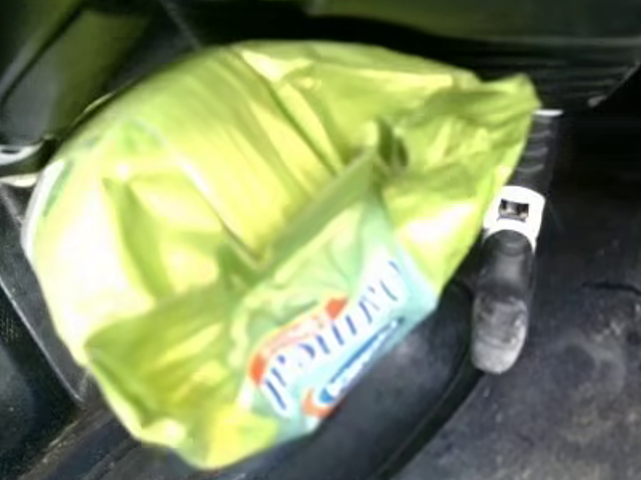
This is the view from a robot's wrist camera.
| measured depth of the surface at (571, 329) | 10.6 centimeters. |
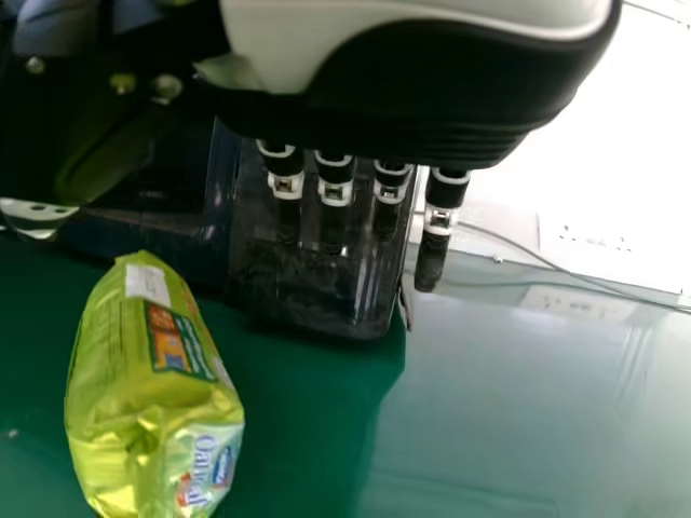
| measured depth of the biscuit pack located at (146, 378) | 9.4 centimeters. |
